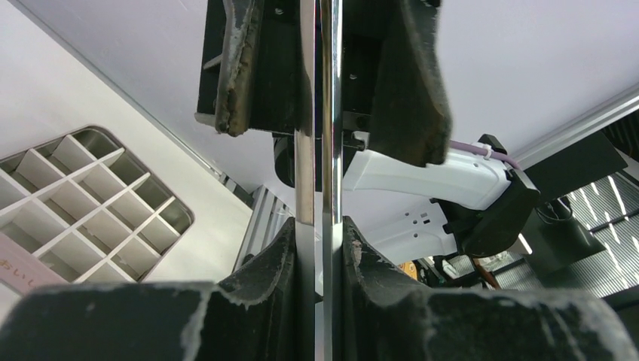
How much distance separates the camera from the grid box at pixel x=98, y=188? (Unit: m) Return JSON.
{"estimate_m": 0.388}
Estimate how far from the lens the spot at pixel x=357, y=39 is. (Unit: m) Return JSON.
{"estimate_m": 0.158}
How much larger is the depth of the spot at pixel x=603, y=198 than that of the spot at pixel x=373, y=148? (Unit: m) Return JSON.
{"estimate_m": 2.966}
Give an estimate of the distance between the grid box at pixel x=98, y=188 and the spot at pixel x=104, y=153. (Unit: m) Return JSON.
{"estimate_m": 0.054}
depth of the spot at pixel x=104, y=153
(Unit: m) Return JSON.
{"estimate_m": 0.417}
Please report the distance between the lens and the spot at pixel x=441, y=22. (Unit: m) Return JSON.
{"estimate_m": 0.559}
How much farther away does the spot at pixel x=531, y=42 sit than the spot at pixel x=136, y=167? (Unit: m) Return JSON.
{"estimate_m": 0.142}
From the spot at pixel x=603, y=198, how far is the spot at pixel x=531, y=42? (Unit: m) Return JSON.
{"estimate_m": 3.451}
